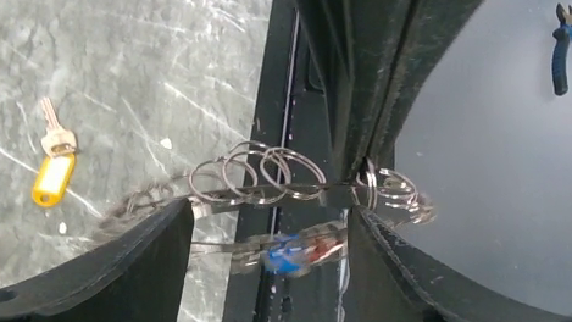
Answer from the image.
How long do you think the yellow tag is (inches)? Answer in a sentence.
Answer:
My estimate is 1.6 inches.
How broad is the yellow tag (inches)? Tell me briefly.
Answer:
Around 0.9 inches, I'd say.
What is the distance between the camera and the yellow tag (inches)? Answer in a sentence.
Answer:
The camera is 14.7 inches from the yellow tag.
